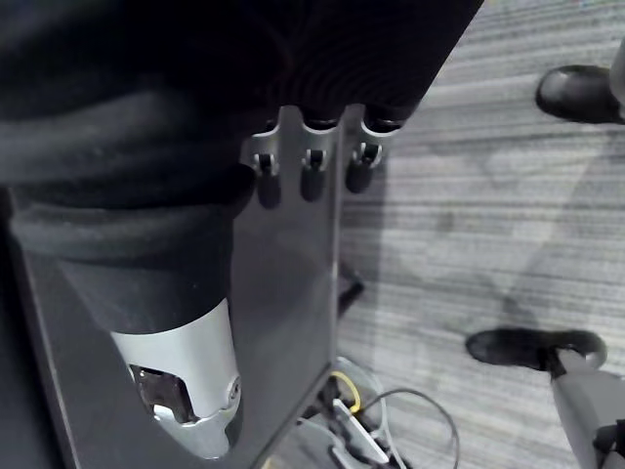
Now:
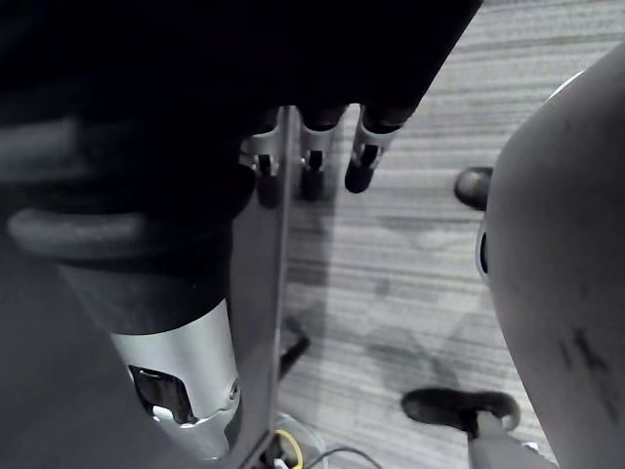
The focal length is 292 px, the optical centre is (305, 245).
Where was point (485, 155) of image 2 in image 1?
[574, 53]
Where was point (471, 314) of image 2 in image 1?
[551, 244]
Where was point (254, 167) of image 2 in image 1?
on the gripper
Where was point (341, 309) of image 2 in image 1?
[396, 250]
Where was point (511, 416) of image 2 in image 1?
[596, 354]
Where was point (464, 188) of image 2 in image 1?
[547, 94]
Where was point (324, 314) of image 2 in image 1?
[378, 257]
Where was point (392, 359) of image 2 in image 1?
[455, 299]
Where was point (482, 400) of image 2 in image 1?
[562, 338]
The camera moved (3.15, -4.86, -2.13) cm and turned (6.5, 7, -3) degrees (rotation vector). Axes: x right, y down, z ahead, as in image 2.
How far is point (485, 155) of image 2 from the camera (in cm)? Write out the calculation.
Same point in image 1: (574, 53)
Lens distortion: too large to triangulate
Depth ≈ 46.3 cm
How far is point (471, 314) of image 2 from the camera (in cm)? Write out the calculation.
Same point in image 1: (551, 244)
Lens distortion: small
With the camera's turn undone = (551, 244) rotated by (-6.5, -7, 3) degrees = (496, 287)
Shift in y = 287 - 314 = -27 px
Pixels from centre = 287 - 245 = 42 px
Depth = (focal length · move down - pixels from centre · move ahead) / shift = (292 · (-4.86) - 42 · (-2.13)) / (-27) = (-1419.12 - (-89.46)) / (-27) = -1329.66 / (-27) = 49.2 cm
